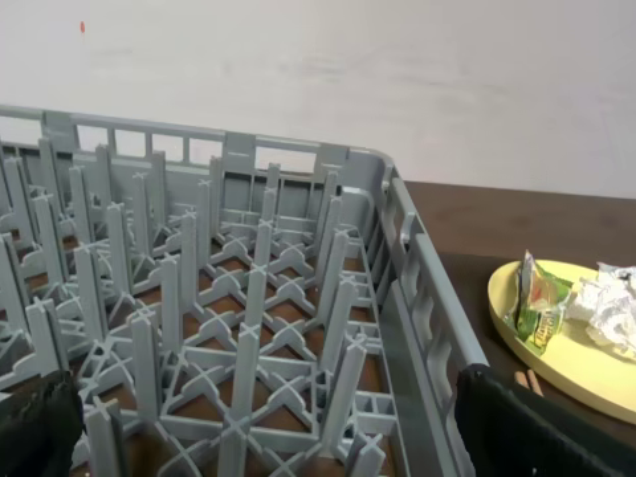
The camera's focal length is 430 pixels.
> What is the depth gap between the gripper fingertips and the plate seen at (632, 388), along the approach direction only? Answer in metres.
roughly 0.166 m
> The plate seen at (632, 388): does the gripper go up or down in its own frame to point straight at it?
down
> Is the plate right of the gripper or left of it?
right
